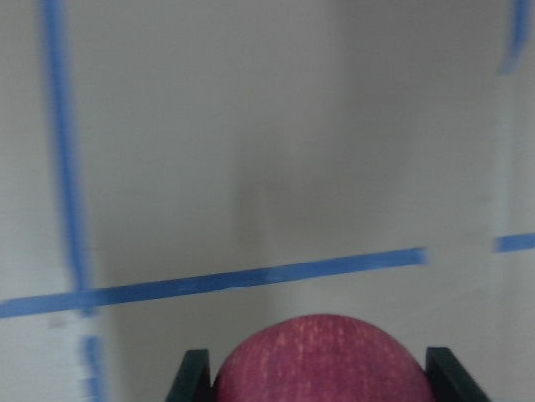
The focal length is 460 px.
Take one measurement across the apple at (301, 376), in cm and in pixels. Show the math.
Physical span ≈ 6.6 cm
Endpoints: (217, 376), (424, 376)
Span in pixels = 424 − 217 = 207 px
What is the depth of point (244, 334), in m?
0.272
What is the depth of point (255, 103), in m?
0.250
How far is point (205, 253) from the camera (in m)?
0.260
